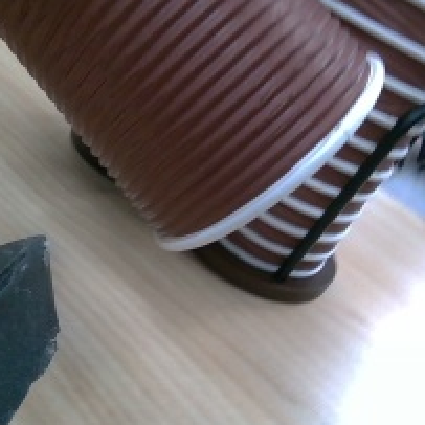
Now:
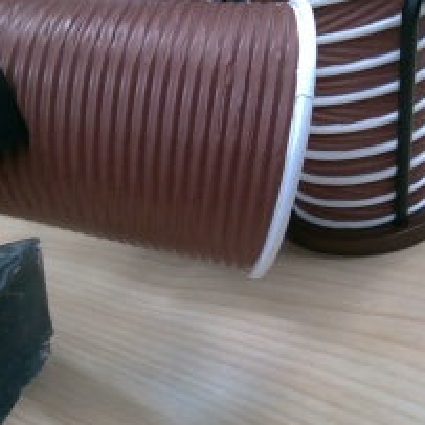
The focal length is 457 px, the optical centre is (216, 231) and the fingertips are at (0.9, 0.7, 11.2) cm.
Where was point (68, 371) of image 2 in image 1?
out of view
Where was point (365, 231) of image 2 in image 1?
[248, 266]
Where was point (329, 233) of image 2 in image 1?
[221, 250]
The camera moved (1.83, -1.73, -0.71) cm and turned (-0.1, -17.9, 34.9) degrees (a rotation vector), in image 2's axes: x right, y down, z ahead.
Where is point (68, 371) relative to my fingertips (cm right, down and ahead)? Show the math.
In image 1: out of view, so can't triangulate
Depth by eye ≈ 22.9 cm
Right of the camera = (x − centre x) × depth / focal length = (68 − 216) × 22.9 / 457 = -7.4 cm
Down from the camera = (y − centre y) × depth / focal length = (371 − 231) × 22.9 / 457 = 7.0 cm
Offset = (right, down, depth) − fingertips = (-7.4, 7.0, 22.9) − (0.9, 0.7, 11.2) = (-8.3, 6.3, 11.7) cm
Between the fingers? no
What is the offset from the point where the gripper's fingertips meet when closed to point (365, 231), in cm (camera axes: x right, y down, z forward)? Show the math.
In image 1: (248, 266)
Lens distortion: small
With the camera's turn undone = (248, 266) rotated by (0.1, 17.9, -34.9) degrees = (406, 197)
Parallax in x = 406 − 365 = 41 px
Pixels from centre = 406 − 216 = 190 px
Depth = (focal length × move right − pixels from centre × move ahead) / parallax = (457 × 1.83 − 190 × (-0.71)) / 41 = (836.31 − (-134.9)) / 41 = 971.21 / 41 = 23.7 cm
Right of the camera = (x − centre x) × depth / focal length = (365 − 216) × 23.7 / 457 = 7.7 cm
Down from the camera = (y − centre y) × depth / focal length = (231 − 231) × 23.7 / 457 = 0.0 cm
Offset = (right, down, depth) − fingertips = (7.7, 0.0, 23.7) − (0.9, 0.7, 11.2) = (6.8, -0.7, 12.5) cm
Between the fingers? no
